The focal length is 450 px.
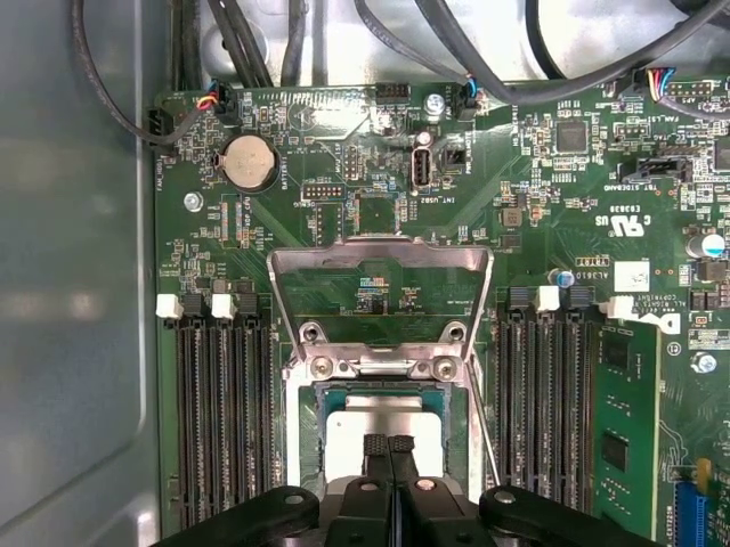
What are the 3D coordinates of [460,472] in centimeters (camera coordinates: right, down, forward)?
(3.8, 7.5, 17.4)

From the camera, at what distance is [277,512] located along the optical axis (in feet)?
0.324

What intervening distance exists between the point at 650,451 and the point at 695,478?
52 mm

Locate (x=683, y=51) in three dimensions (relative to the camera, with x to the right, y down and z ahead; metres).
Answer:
(0.128, -0.090, 0.178)

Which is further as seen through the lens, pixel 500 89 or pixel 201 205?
pixel 201 205

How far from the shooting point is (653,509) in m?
0.138

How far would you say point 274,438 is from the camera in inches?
6.97

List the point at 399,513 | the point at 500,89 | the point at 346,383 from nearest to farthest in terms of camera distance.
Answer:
the point at 399,513 < the point at 500,89 < the point at 346,383

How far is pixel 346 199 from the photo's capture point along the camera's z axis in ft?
0.575

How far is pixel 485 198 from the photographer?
0.172m

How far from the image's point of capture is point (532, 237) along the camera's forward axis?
172 mm

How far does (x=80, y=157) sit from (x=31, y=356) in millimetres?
62

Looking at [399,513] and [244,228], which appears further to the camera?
[244,228]

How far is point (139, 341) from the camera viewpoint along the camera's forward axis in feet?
0.566

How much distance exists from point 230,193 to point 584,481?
17.4 cm

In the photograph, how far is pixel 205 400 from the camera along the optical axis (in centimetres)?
17.7

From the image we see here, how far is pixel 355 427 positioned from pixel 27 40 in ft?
0.501
